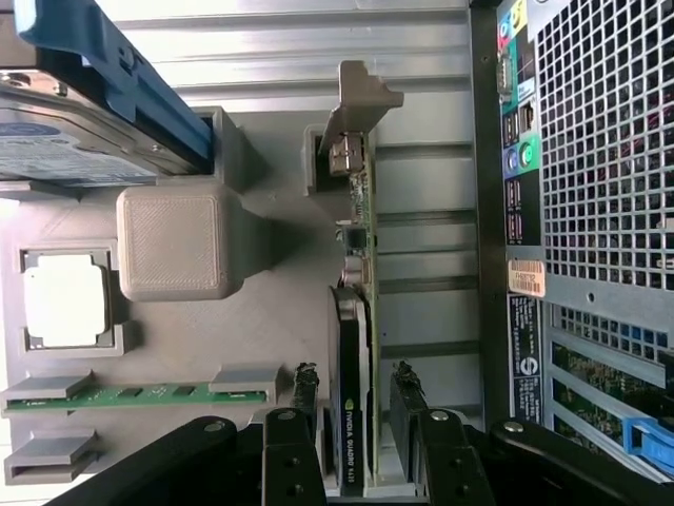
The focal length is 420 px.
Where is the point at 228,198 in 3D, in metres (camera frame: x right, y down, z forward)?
(-0.027, -0.015, 0.104)

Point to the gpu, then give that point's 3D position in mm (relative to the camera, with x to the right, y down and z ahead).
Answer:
[348,442], at (5, 76, 170)

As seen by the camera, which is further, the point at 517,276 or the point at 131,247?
the point at 517,276

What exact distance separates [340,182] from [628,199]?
13.0cm

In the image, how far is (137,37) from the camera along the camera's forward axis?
240 mm

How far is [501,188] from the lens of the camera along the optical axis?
0.752 feet

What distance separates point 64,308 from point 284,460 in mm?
196

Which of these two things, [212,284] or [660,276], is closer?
[212,284]

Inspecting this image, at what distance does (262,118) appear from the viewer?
24.0 cm

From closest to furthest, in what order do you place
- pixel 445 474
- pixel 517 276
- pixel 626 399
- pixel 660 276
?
pixel 445 474
pixel 660 276
pixel 626 399
pixel 517 276

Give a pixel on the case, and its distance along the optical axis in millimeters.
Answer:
(599, 158), 153 millimeters

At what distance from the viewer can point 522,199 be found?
210mm

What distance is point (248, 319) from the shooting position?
0.243 metres

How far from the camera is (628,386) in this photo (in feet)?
0.497

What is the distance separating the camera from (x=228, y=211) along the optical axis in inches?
4.07

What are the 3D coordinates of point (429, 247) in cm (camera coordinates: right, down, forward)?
(5.6, -0.6, 24.9)

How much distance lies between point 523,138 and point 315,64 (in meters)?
0.125

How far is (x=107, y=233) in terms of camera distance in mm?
236

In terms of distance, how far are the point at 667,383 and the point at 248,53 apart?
24.9 centimetres
